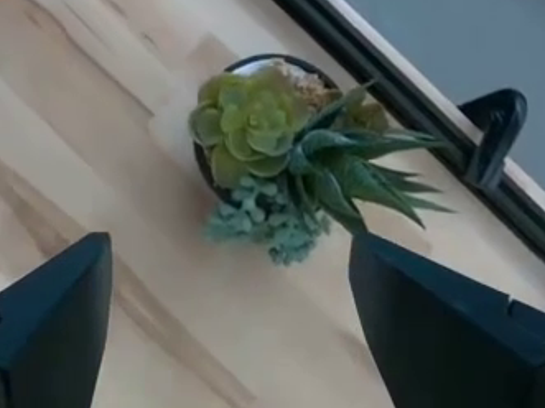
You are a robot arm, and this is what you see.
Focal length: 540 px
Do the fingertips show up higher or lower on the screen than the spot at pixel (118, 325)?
Higher
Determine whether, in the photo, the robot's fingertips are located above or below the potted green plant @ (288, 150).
Below
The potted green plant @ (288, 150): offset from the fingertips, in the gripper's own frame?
Right 0.041 metres; down 0.044 metres; forward 0.189 metres
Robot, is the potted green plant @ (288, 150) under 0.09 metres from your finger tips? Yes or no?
No
